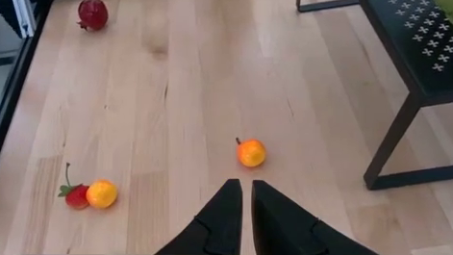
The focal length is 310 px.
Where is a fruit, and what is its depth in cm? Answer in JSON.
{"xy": [251, 148], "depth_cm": 34.7}
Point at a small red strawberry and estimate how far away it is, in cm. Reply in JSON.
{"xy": [71, 191], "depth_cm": 35.4}
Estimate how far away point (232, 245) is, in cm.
6.4
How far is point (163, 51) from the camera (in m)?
0.490
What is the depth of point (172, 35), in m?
0.509
